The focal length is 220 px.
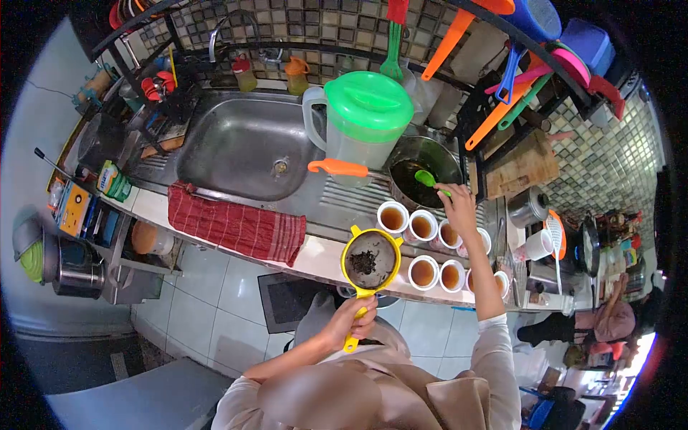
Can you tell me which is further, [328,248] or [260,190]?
[260,190]

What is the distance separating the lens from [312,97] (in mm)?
339

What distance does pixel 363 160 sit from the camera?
1.509 feet

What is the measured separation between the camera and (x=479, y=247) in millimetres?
363

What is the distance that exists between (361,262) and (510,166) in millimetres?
390

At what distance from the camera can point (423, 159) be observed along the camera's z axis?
1.828 ft

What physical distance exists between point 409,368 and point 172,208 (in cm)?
65.9

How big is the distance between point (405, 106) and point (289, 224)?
35.3cm

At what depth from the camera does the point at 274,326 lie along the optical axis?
1209 mm

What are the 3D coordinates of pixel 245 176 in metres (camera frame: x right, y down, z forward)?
(-0.290, -0.145, 0.664)

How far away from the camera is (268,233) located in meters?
0.50

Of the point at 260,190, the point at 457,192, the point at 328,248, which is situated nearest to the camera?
the point at 457,192

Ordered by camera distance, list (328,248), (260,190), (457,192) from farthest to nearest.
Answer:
(260,190) > (328,248) > (457,192)

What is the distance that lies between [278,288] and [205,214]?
34.13 inches

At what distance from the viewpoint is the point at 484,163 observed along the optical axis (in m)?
0.42

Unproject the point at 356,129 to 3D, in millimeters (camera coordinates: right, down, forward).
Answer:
(36, -161, 360)

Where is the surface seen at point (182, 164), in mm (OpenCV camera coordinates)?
(-507, -188, 584)

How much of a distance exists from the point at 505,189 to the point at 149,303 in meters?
2.09

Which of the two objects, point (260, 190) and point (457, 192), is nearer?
point (457, 192)

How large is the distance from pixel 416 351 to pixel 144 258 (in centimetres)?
185.8

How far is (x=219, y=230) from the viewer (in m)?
0.49

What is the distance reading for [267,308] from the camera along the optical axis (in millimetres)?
1248
